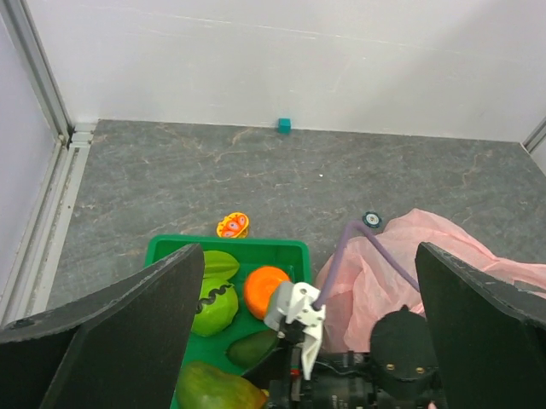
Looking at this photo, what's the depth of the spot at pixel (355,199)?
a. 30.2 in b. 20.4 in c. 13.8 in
a

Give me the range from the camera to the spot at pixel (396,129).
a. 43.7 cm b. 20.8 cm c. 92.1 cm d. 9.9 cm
c

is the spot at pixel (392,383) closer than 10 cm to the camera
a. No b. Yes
a

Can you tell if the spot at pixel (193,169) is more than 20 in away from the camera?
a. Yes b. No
a

